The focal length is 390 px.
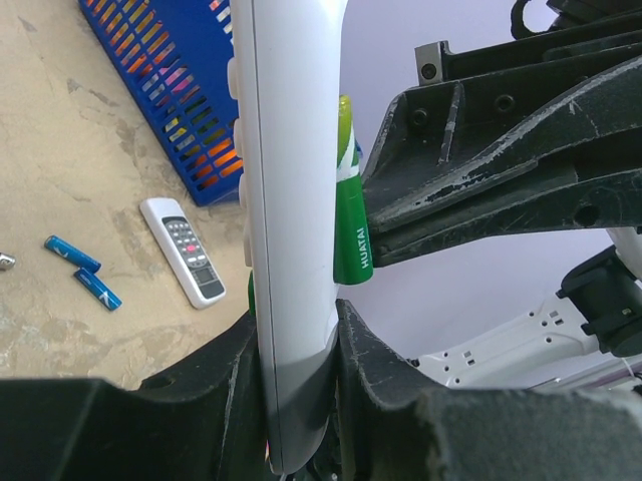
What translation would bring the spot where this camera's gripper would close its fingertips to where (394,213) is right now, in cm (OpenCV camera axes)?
(2.8, -3.3, -3.0)

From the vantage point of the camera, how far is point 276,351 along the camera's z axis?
0.094 m

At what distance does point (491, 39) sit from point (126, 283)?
67.8 cm

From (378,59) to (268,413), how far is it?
2.376 ft

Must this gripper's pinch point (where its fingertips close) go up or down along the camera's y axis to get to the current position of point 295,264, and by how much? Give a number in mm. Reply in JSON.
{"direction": "up", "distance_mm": 20}

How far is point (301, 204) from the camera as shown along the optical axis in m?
0.078

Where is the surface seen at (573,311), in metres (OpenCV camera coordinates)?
(0.270, 0.074, 0.425)

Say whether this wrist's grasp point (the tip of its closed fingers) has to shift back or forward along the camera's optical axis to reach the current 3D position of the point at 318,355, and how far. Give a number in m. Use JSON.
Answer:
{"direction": "back", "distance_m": 0.050}

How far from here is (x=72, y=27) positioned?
1.596 feet

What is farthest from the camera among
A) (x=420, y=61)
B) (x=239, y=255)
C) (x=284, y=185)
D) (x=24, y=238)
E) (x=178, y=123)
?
(x=239, y=255)

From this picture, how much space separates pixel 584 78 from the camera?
0.377ft

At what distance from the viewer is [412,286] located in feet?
2.544

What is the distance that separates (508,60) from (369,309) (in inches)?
27.52

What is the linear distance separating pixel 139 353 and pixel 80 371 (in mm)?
56

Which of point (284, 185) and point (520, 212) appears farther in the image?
point (520, 212)

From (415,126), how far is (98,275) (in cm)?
30.4

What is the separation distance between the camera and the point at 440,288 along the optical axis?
0.763 metres

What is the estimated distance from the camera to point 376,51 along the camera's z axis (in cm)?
70.7

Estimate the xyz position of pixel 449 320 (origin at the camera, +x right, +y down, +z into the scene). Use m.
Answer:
(0.242, 0.151, 0.772)

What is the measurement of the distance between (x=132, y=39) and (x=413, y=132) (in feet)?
1.666

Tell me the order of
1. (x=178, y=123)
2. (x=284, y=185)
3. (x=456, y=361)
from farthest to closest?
(x=178, y=123)
(x=456, y=361)
(x=284, y=185)

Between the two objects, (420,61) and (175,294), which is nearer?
(420,61)

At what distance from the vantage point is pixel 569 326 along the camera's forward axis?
16.61 inches

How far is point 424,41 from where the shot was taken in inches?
27.00

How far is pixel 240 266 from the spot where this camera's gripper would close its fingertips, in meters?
0.423

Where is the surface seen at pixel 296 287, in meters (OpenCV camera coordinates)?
(-0.007, 0.010, 0.086)

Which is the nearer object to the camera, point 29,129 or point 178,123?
point 29,129
